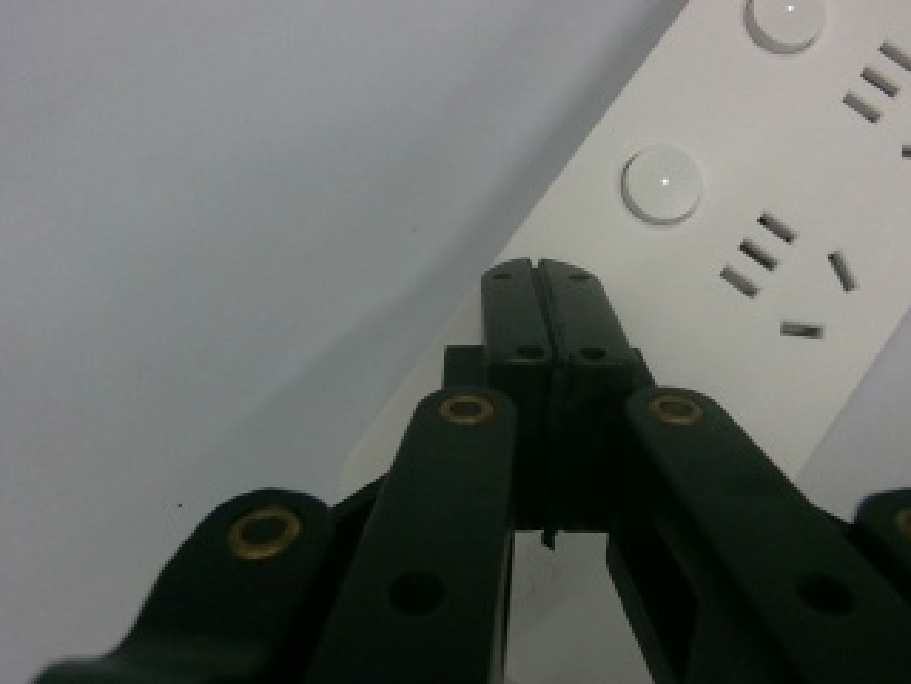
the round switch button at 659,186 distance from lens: 12 centimetres
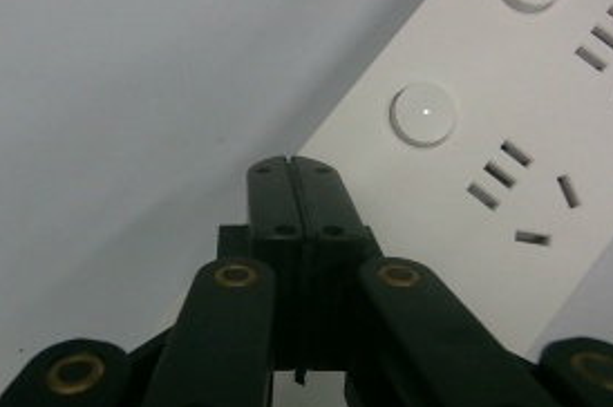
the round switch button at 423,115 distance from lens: 11 centimetres
